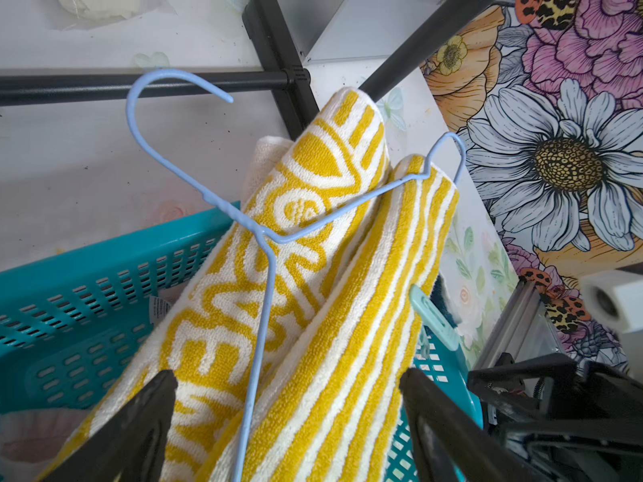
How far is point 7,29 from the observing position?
0.196 m

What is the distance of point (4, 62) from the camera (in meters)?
0.191

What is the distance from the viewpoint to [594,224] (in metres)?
0.548

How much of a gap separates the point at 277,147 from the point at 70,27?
9.59 inches

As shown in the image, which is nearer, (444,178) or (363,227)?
(363,227)

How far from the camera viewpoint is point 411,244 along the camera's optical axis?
0.193 meters

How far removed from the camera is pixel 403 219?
19.4 centimetres

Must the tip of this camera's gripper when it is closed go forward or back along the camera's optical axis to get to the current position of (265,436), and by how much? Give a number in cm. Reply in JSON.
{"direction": "forward", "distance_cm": 2.3}

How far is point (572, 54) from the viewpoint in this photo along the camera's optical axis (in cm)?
47.7

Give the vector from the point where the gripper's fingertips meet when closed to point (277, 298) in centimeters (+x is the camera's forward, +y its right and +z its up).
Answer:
(5.7, -1.5, 1.7)

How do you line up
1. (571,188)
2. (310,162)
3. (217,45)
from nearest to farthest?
1. (310,162)
2. (217,45)
3. (571,188)

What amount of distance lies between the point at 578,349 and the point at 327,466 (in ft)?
2.514

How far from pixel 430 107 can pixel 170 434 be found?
63.1 centimetres

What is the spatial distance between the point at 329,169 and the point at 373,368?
0.115 metres

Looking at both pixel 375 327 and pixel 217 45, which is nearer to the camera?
pixel 375 327

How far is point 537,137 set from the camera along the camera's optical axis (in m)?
0.549

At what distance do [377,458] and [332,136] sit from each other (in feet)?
0.579

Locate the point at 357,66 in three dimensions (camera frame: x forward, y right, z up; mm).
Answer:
(460, 59, 278)

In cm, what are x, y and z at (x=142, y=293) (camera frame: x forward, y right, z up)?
(19.1, -13.5, -3.7)

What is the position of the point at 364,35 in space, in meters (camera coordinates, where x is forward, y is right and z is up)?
(0.395, 0.060, 0.280)

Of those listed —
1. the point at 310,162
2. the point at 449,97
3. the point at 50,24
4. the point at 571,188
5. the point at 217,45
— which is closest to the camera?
the point at 310,162

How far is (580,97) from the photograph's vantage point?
0.491 metres

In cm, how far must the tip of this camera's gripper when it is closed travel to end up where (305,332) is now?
5.3

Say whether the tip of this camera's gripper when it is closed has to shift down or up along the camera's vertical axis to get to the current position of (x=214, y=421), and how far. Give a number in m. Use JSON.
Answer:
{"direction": "down", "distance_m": 0.037}

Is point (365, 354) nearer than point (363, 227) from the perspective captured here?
Yes

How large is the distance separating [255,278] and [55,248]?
177 millimetres

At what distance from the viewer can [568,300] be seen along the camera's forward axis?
2.058 feet
